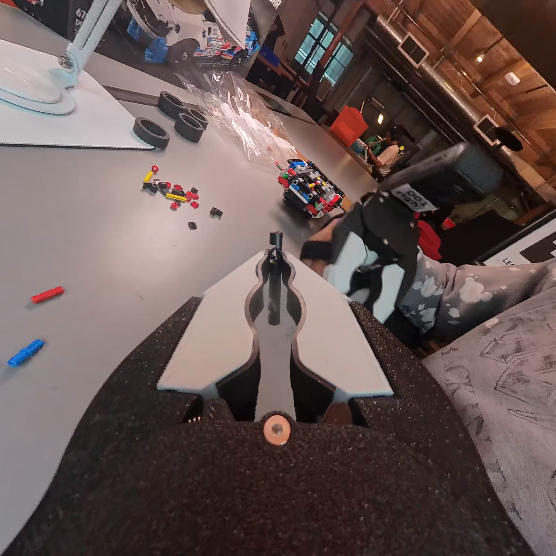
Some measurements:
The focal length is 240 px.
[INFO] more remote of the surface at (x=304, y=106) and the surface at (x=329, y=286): surface at (x=304, y=106)
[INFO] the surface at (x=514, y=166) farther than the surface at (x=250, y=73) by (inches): 64.9
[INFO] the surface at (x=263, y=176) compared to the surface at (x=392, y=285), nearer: surface at (x=392, y=285)
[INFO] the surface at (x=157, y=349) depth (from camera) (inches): 2.9
